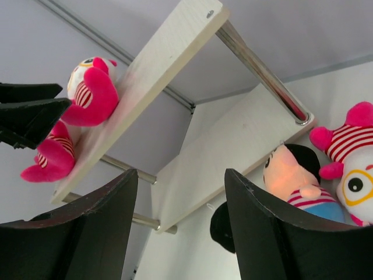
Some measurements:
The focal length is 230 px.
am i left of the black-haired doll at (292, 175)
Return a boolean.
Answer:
True
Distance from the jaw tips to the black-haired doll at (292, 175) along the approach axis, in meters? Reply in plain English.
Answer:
0.123 metres from the fingertips.
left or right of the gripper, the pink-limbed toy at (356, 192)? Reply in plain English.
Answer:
The answer is right.
